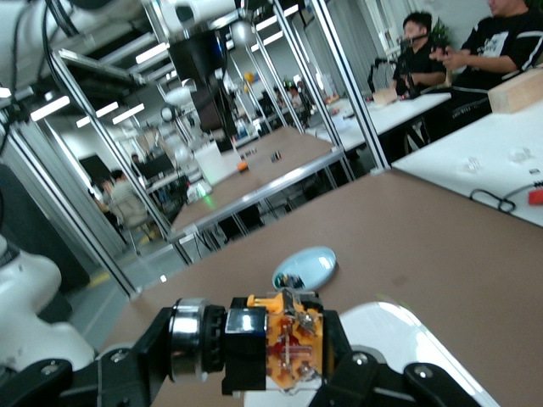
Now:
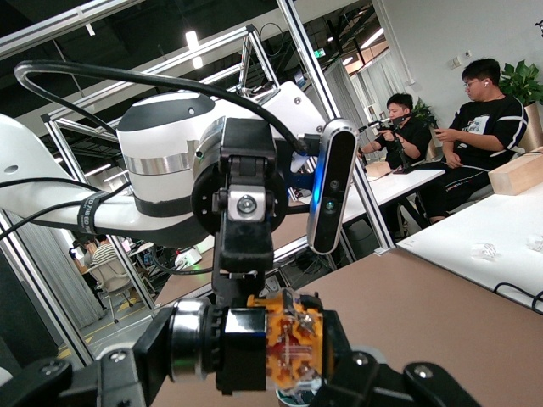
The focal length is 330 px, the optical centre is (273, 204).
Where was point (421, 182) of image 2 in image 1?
[426, 108]
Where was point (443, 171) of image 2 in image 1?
[449, 96]
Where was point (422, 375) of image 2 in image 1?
on the gripper
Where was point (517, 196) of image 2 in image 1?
[513, 114]
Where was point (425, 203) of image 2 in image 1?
[430, 129]
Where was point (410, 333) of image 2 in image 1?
[391, 235]
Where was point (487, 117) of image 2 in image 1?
[506, 34]
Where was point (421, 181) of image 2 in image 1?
[426, 107]
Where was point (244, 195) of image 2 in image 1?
moved
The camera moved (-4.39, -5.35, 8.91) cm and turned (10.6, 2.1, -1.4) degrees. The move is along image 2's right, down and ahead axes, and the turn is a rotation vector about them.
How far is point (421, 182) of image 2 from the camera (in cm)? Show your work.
In image 1: (426, 108)
Lens distortion: small
Corrected for the turn = (426, 108) rotated by (-10.6, -2.1, 1.4) degrees = (408, 176)
Parallax in x = 408 - 421 = -13 px
Pixels from centre = 408 - 273 = 135 px
Depth = (focal length * move right - pixels from centre * move ahead) / parallax = (330 * (-4.39) - 135 * 8.91) / (-13) = (-1448.7 - 1202.85) / (-13) = -2651.55 / (-13) = 204.0 cm
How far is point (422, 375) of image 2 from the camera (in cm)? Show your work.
In image 1: it moves with the camera, so can't triangulate
Estimated depth ~ 10.0 cm
